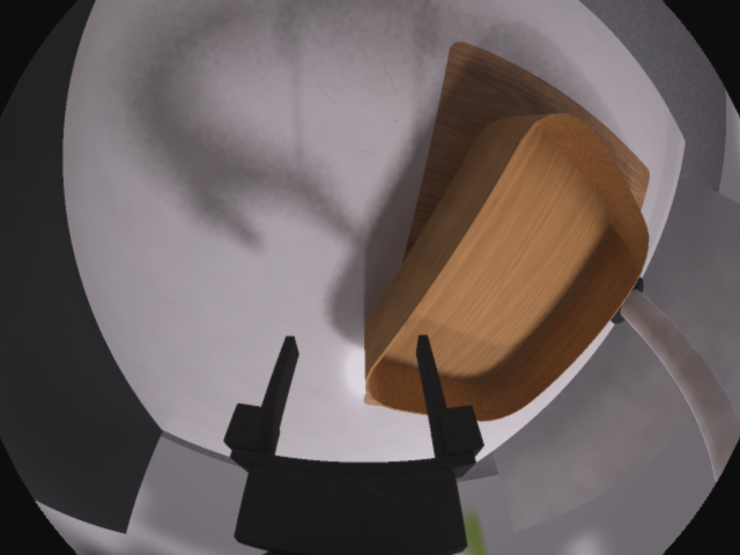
- Identify whichever of the point at 594,383 and the bin at pixel 510,271 lies farther from the camera.
- the point at 594,383
- Estimate the real-world distance between the bin at pixel 510,271 and the point at 594,383. Report lengths in inches.
- approx. 22.2 in
- Range to the point at 88,254, in inches?
- approx. 7.8 in
- What's the distance to the point at 441,281 from the camera position, in inches?
- approx. 9.1 in
- Along the viewing direction, how far away is the point at 195,63, in inches?
- approx. 4.8 in
- Could you estimate how far the point at 97,275 is from the camera, in inches?
- approx. 8.5 in
